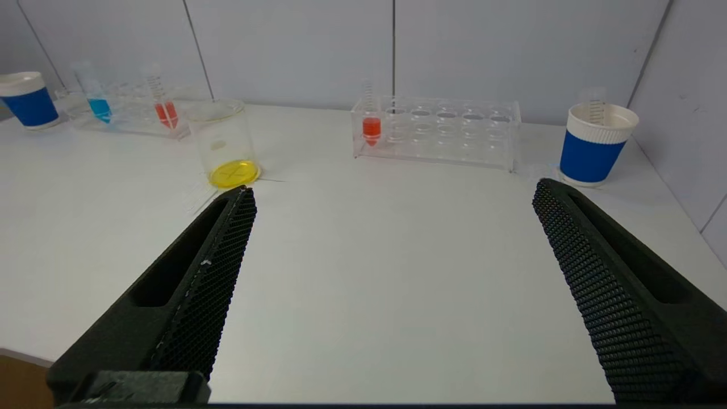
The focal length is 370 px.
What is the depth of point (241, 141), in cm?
49.5
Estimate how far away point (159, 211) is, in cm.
48.6
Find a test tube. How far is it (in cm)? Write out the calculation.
Location: (84, 71)
Edges: (80, 62), (106, 123)
Apparent size = √((106 − 80)² + (123 − 62)²) = 66 px
True size ≈ 11.6 cm
Distance = focal length × true size ÷ apparent size = 370 × 11.6 ÷ 66 = 65.0 cm
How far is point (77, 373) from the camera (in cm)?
6.3
